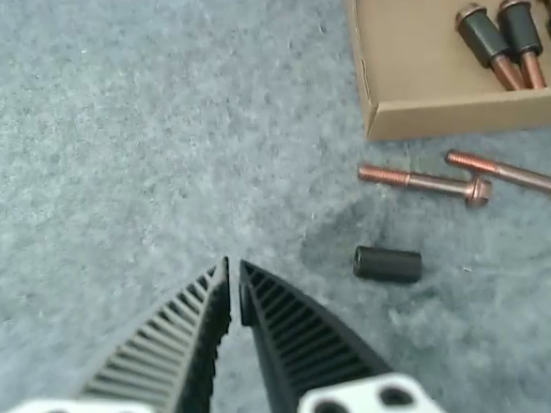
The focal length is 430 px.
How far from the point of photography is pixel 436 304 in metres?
0.222

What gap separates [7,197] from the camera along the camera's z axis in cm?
24.3

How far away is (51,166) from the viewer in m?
0.247

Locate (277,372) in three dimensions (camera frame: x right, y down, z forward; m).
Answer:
(0.000, 0.035, 0.089)

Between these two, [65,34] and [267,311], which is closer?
[267,311]

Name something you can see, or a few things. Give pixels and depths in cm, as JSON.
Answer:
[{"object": "loose sleeve", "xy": [388, 265], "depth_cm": 21.6}, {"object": "box", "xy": [444, 119], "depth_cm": 22.8}]

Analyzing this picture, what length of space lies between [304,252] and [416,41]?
5.65 inches

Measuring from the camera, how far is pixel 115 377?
85 mm

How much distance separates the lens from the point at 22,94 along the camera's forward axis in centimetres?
25.8

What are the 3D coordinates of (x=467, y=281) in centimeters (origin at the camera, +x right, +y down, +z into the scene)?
(10.0, 3.9, 22.4)

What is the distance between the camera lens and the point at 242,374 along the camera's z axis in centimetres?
21.8

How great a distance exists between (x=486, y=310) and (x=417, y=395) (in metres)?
0.167

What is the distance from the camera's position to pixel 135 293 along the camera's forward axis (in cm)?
22.9

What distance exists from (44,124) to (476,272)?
0.849ft

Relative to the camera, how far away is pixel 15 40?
0.266 m

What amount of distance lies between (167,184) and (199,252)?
0.044 metres
